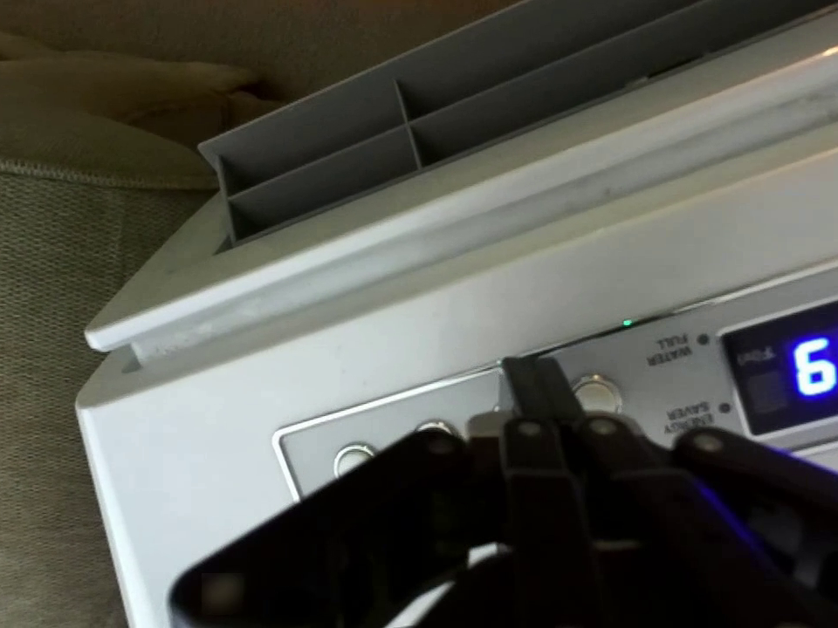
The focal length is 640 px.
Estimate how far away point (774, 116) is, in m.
0.171
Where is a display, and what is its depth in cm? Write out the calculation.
Position in the image: (816, 365)
Edges: (801, 311), (830, 416)
Size in the image = √((830 - 801)² + (416 - 311)²) = 109 px
True size ≈ 3.0 cm
Distance from the camera = focal length · true size / size in the image = 640 · 3.0 / 109 = 17.6 cm
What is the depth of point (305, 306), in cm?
20.8
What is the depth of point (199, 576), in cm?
8.8
